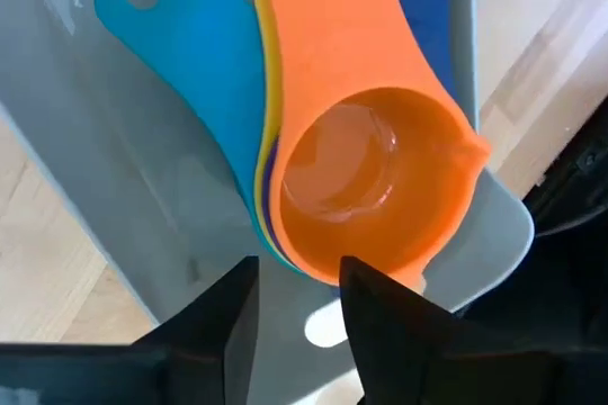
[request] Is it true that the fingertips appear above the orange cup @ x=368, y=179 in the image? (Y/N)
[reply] N
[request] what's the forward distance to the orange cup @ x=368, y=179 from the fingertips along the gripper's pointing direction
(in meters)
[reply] 0.045 metres
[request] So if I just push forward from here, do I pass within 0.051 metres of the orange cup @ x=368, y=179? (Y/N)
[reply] Y
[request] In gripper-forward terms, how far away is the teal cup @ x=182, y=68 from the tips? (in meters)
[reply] 0.014 metres
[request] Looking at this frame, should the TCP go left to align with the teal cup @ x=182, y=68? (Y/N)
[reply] Y
